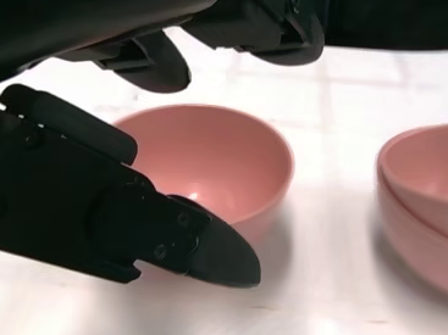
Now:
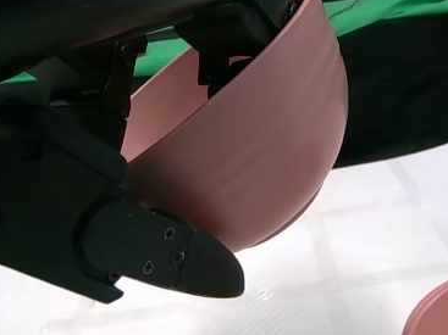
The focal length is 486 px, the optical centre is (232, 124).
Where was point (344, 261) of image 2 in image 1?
[341, 115]
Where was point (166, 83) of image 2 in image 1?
out of view
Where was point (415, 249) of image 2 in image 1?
[398, 119]
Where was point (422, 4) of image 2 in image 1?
out of view
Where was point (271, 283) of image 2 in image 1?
[281, 117]
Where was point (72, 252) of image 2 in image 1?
on the gripper
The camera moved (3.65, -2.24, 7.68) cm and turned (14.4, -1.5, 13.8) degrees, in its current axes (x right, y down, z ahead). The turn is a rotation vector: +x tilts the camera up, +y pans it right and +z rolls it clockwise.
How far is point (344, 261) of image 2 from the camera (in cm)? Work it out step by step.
In image 1: (341, 115)
Lens distortion: small
Corrected for the turn = (341, 115) rotated by (-14.4, 1.5, -13.8) degrees = (366, 210)
Disparity in y = 210 - 261 = -51 px
Pixels from centre = 210 - 124 = 86 px
Depth = (focal length · move down - pixels from centre · move ahead) / disparity = (486 · (-2.24) - 86 · 7.68) / (-51) = (-1088.64 - 660.48) / (-51) = -1749.12 / (-51) = 34.3 cm
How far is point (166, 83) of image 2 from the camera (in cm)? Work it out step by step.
In image 1: out of view, so can't triangulate
Estimated depth ≈ 21.5 cm
